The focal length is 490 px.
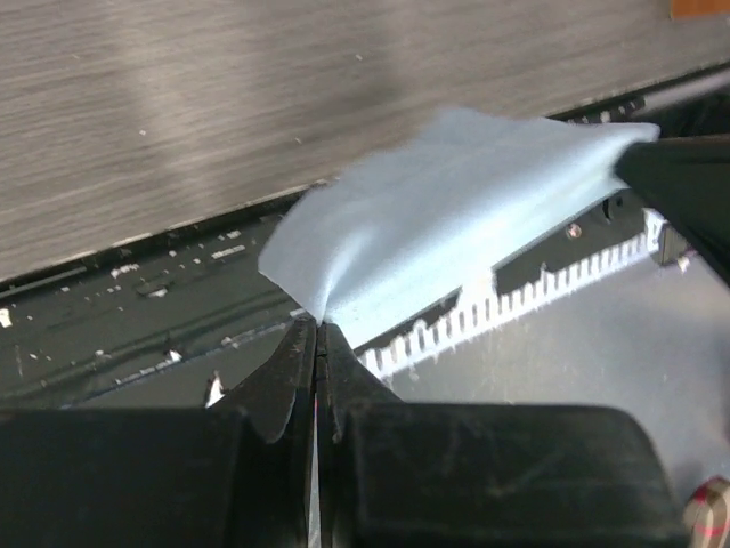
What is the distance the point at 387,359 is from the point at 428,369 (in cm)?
3.8

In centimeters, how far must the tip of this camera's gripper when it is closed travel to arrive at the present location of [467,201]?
6.6

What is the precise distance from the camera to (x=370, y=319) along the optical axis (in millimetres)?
161

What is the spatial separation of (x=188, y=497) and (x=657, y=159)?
184 millimetres

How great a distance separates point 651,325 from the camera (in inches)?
18.25

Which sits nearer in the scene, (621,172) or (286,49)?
(621,172)

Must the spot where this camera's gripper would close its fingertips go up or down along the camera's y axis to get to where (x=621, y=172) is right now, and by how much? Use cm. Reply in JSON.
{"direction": "up", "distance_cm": 5.4}

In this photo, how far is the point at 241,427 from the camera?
0.039 meters

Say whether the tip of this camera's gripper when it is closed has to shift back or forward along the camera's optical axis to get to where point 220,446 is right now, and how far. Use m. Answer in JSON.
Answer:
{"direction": "back", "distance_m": 0.114}

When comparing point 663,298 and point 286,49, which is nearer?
point 286,49

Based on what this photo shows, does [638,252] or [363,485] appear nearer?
[363,485]

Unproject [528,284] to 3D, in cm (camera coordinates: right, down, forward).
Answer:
(11.7, 0.8, 36.8)

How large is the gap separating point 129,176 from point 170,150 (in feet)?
0.074

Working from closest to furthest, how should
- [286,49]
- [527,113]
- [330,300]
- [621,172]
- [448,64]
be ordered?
[330,300] → [621,172] → [286,49] → [448,64] → [527,113]

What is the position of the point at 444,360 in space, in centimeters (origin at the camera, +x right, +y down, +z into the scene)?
(5.5, 6.0, 35.1)

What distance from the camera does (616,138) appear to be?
0.572 feet

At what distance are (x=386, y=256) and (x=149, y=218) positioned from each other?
0.443 ft

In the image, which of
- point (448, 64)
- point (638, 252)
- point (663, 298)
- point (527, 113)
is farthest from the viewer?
point (663, 298)

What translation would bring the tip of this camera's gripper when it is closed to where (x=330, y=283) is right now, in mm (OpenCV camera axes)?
(5, -16, 2)

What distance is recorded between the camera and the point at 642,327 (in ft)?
1.496

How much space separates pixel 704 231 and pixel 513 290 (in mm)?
194

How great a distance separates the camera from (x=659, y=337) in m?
0.475

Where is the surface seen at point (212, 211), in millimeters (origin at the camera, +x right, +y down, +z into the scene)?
(-77, -31, 244)

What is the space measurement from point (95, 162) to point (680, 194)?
22.9cm

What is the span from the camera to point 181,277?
246 mm

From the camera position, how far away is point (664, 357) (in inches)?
19.34

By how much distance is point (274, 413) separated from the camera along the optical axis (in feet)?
0.261
